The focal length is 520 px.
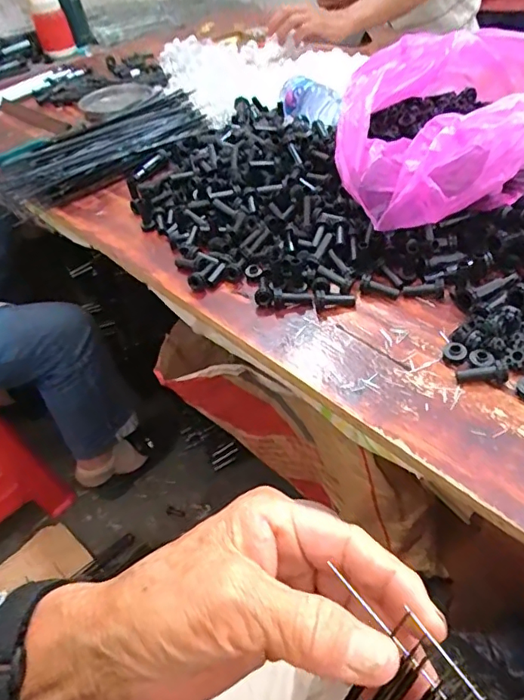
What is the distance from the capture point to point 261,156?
24.67 inches

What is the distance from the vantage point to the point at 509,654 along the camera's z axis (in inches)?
34.88

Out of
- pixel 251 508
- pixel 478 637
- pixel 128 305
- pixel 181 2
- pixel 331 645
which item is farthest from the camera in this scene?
pixel 181 2

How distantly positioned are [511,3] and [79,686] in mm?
2053

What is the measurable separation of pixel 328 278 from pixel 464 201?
0.472ft

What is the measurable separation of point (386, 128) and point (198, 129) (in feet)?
1.092

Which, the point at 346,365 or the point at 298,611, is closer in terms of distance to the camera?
the point at 298,611

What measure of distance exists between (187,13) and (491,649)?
5.492 feet

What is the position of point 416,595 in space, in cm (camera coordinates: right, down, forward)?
(5.7, 9.1, 19.1)

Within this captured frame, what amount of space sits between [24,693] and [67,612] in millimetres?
34

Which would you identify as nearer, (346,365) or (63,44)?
(346,365)

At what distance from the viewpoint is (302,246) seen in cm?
54.1

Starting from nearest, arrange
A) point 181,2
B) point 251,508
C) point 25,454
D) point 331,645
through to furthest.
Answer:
point 331,645 → point 251,508 → point 25,454 → point 181,2

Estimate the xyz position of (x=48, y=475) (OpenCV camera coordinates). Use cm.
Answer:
(-47.5, 28.1, 117.8)

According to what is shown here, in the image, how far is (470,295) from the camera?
1.492 ft

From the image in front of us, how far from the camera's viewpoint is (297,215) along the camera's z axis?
0.564m

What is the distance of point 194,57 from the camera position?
1097mm

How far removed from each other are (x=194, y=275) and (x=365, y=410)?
9.20 inches

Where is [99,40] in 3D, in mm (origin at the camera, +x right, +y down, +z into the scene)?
(-425, -810, 1386)

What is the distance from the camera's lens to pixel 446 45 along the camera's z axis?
541 millimetres

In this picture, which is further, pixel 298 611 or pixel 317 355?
pixel 317 355

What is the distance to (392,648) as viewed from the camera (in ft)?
0.587

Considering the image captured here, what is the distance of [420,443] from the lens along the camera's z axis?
0.378 metres
